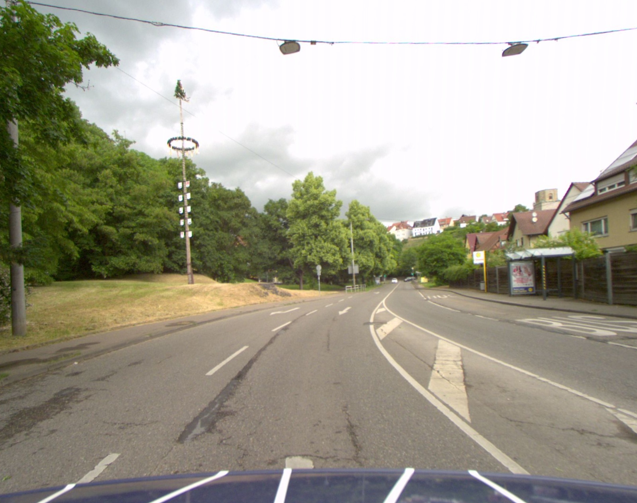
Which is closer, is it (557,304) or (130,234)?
(557,304)

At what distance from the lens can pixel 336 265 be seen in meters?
44.7

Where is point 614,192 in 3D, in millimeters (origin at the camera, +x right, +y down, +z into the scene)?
(21137, -4109, 28604)

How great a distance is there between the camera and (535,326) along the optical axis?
40.7ft

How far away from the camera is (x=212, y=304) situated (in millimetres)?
21844

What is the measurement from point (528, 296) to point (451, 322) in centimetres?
1293

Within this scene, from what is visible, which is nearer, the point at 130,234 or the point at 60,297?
the point at 60,297

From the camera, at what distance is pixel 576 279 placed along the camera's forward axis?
19.0m

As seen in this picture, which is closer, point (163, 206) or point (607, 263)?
point (607, 263)

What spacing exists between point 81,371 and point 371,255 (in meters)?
55.2

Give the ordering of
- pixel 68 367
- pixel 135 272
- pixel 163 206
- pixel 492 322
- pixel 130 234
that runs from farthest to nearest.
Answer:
pixel 163 206, pixel 135 272, pixel 130 234, pixel 492 322, pixel 68 367

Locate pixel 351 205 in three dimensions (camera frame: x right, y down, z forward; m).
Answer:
(5.27, -7.60, 63.35)

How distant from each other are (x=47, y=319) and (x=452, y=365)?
1401 cm

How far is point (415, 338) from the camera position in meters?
10.5

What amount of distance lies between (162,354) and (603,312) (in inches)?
591

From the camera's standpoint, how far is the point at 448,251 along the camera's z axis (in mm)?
49346

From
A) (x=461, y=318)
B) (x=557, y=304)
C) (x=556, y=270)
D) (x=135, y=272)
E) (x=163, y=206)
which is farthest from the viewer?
(x=163, y=206)

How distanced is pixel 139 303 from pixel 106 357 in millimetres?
11699

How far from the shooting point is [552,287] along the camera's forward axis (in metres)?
22.4

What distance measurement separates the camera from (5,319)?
31.9ft

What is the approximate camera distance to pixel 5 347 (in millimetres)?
8533

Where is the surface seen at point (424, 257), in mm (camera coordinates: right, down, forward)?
(14396, 961, 51804)

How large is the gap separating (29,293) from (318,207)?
3552cm
